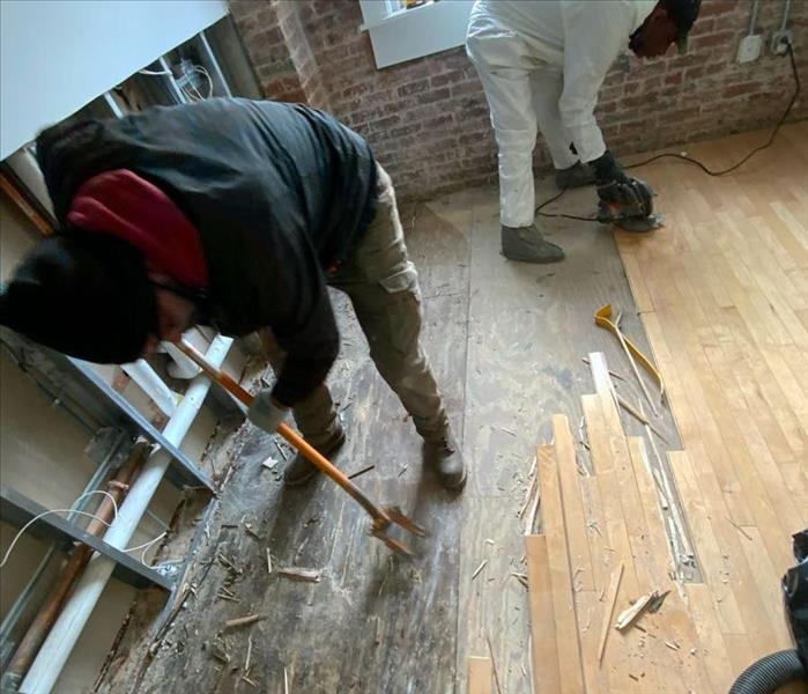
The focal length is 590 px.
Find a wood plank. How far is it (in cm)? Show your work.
Position in the image: (620, 543)
Edge pixels: (592, 355), (634, 684)
Size in the image = sqrt((634 - 592)^2 + (684 - 355)^2) = 332 px
True size: about 78.3 cm
Depth = focal length * true size / size in the image = 590 * 78.3 / 332 = 139.1 cm
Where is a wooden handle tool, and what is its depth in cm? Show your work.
Position in the image: (320, 463)
Edge pixels: (179, 342), (410, 551)
Size in the image = sqrt((410 - 179)^2 + (551 - 342)^2) = 312 px
True size: about 78.9 cm
Depth = focal length * true size / size in the image = 590 * 78.9 / 312 = 149.2 cm
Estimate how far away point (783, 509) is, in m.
1.39
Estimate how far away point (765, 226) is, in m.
2.09
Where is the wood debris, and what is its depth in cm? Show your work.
Position in the image: (609, 608)
Edge pixels: (598, 662), (621, 562)
Size in the image = sqrt((621 - 598)^2 + (662 - 562)^2) = 103 px
True size: about 23.0 cm
Depth = focal length * true size / size in the image = 590 * 23.0 / 103 = 131.7 cm
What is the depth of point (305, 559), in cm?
165.6
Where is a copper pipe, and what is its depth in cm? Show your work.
Position in the image: (73, 568)
Edge pixels: (10, 677), (145, 443)
Size in the image = sqrt((145 - 10)^2 + (677 - 443)^2) = 270 px
True size: about 65.2 cm
Depth = focal length * true size / size in the image = 590 * 65.2 / 270 = 142.5 cm
